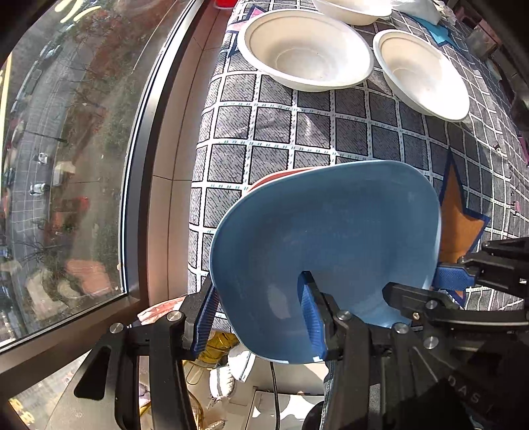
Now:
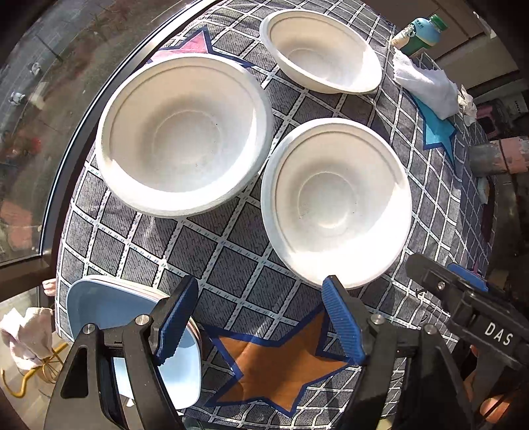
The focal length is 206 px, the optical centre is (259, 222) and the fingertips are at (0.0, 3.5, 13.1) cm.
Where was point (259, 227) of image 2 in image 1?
[385, 107]
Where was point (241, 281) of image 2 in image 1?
[395, 149]
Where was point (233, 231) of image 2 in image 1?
[372, 113]
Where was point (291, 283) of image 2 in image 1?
[424, 143]
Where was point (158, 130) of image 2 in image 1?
[276, 62]
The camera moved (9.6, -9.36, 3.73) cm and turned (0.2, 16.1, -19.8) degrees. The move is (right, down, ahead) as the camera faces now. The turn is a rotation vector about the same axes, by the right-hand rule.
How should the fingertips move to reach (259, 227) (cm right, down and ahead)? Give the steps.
Match in image 1: (385, 107)
Lens distortion: too large to triangulate
Depth ≈ 19.1 cm
Right of the camera = (x - centre x) × depth / focal length = (259 - 259) × 19.1 / 206 = 0.0 cm
Down from the camera = (y - centre y) × depth / focal length = (227 - 222) × 19.1 / 206 = 0.5 cm
From the fingertips = (right, down, depth) - fingertips = (0.0, 0.5, 19.1) - (0.0, 3.5, 13.1) = (0.0, -3.0, 6.0) cm
If I closed now, would that point be between the fingertips? no
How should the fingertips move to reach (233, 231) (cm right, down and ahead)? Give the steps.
Match in image 1: (372, 113)
Lens distortion: too large to triangulate
Depth ≈ 18.7 cm
Right of the camera = (x - centre x) × depth / focal length = (233 - 259) × 18.7 / 206 = -2.4 cm
Down from the camera = (y - centre y) × depth / focal length = (231 - 222) × 18.7 / 206 = 0.8 cm
From the fingertips = (right, down, depth) - fingertips = (-2.4, 0.8, 18.7) - (0.0, 3.5, 13.1) = (-2.4, -2.7, 5.6) cm
If I closed now, would that point be between the fingertips? no
